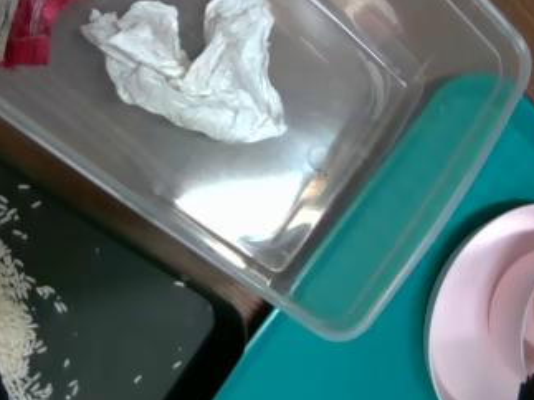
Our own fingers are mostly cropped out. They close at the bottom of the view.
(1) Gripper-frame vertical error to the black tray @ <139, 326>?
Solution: down 14.0 cm
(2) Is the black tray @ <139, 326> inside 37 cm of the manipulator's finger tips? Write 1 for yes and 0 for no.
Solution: 1
